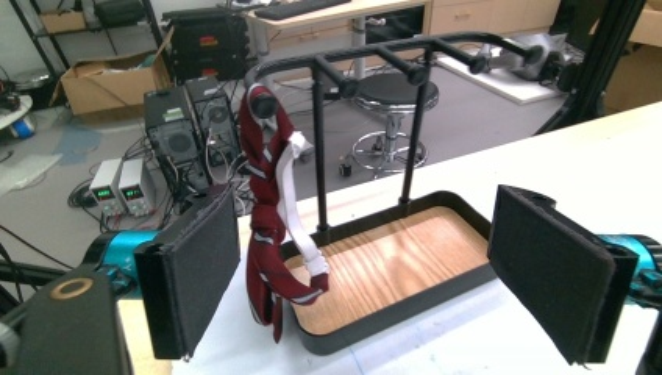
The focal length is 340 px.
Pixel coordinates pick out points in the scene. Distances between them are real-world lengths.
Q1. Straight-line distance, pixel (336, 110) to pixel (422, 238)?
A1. 1.89m

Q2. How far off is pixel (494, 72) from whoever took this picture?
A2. 2.43m

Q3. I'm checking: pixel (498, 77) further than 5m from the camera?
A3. No

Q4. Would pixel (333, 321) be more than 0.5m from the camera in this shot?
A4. No

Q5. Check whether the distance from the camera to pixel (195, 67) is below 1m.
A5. No

